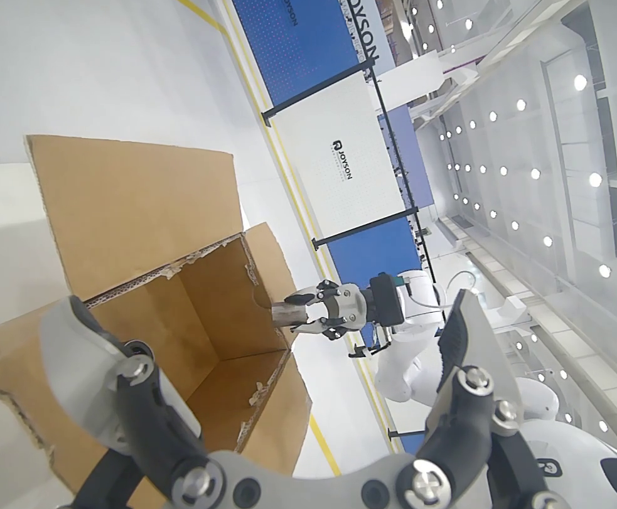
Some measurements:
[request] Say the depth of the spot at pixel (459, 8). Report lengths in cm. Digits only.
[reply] 584.3
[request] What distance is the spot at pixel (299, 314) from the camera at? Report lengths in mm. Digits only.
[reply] 427
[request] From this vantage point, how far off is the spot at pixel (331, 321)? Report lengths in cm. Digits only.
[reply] 44.6
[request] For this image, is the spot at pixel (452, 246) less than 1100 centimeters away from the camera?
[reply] Yes
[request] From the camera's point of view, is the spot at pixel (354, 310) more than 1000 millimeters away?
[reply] No
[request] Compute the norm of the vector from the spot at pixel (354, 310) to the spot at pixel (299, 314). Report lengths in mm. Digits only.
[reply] 91
